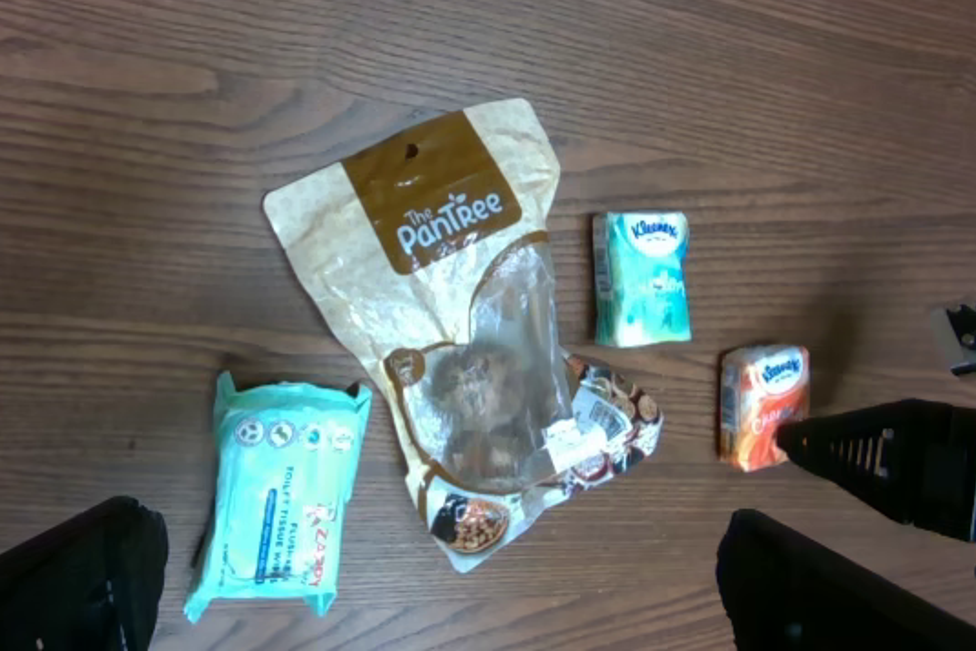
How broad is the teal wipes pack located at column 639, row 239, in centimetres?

4.8 cm.

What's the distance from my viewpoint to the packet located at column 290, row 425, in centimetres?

29.4 cm.

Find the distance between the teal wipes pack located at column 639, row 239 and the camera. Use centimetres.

32.3 cm.

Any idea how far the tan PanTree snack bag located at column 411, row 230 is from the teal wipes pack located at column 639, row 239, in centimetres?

12.8 cm.

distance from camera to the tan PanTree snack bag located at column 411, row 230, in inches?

11.2 in.

